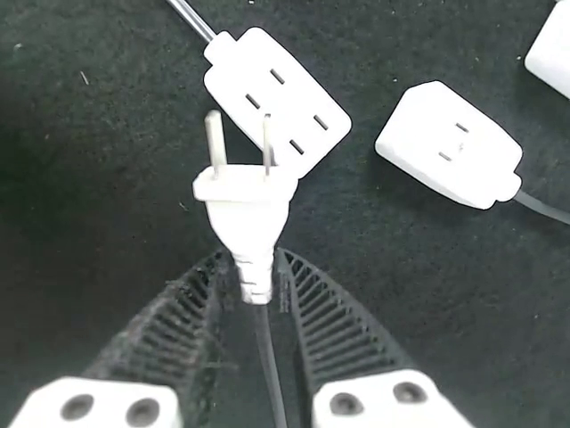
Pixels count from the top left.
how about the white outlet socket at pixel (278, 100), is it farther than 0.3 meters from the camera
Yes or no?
no
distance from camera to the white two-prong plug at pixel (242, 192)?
10.1 centimeters
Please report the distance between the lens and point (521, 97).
16.8 centimeters
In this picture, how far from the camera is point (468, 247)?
17.5 centimeters
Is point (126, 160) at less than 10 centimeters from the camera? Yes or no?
no
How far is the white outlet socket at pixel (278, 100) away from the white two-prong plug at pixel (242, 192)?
5.1 centimeters
